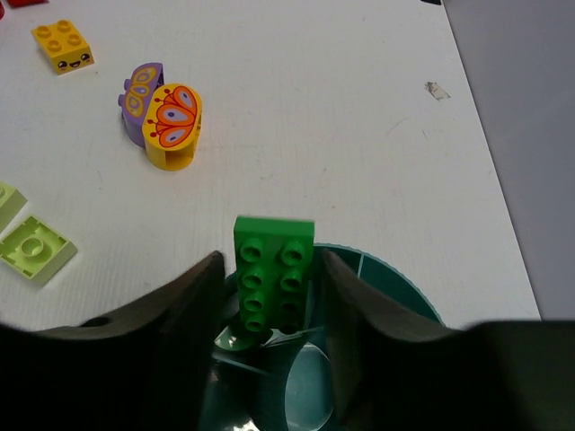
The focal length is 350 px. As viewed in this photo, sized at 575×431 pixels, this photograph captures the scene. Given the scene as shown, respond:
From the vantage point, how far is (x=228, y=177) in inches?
11.70

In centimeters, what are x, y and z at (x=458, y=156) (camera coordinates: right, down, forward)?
(18.4, -6.9, 37.6)

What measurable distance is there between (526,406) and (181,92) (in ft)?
0.968

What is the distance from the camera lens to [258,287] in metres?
0.142

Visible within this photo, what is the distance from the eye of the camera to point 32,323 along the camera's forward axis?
22.3 cm

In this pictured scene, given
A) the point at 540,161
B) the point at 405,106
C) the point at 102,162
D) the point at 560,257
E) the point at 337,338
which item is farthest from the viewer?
the point at 405,106

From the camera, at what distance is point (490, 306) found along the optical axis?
1.035 feet

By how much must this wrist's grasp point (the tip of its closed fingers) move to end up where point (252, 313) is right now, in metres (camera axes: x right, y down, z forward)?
(-0.009, 0.024, 0.004)

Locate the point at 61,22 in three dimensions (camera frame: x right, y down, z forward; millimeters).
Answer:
(-187, -164, 288)

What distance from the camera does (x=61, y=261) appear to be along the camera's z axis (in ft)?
0.757

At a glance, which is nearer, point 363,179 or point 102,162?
point 102,162

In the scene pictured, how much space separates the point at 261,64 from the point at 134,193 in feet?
0.607

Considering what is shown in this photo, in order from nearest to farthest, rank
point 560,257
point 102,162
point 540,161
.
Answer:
point 102,162, point 560,257, point 540,161

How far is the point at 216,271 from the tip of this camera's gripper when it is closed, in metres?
0.027

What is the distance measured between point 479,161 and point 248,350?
0.335 meters

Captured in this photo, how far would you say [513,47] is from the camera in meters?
0.371

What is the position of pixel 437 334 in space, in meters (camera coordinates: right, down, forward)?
(0.027, 0.021, 0.064)

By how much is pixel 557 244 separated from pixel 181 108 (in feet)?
1.142

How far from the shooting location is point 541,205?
0.333 metres

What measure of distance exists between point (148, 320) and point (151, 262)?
0.628 ft

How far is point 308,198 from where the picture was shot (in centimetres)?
30.9

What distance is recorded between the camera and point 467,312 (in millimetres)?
307

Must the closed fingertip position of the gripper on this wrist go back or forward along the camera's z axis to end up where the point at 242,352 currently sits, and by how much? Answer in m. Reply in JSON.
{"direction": "forward", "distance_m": 0.022}

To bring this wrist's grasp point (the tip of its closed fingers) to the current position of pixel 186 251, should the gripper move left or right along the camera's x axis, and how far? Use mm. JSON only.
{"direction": "left", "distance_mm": 70}

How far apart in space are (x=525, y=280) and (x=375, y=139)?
20.0 centimetres

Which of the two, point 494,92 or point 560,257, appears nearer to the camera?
point 560,257
